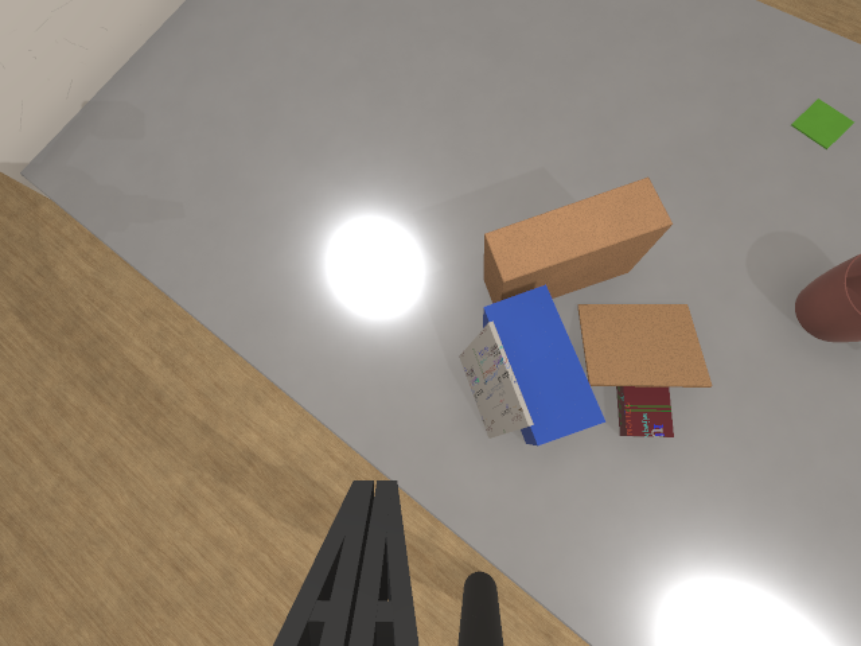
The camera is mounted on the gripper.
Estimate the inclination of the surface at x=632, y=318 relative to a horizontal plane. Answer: 19 deg.
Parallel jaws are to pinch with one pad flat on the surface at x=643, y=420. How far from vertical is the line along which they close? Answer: 0 deg.
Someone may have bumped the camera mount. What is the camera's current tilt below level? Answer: 75 deg.
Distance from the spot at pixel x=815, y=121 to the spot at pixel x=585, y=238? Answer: 14 inches.
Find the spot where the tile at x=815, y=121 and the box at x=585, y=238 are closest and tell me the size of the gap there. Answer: 10 inches.
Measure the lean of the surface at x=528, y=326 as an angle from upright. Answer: 90 deg.
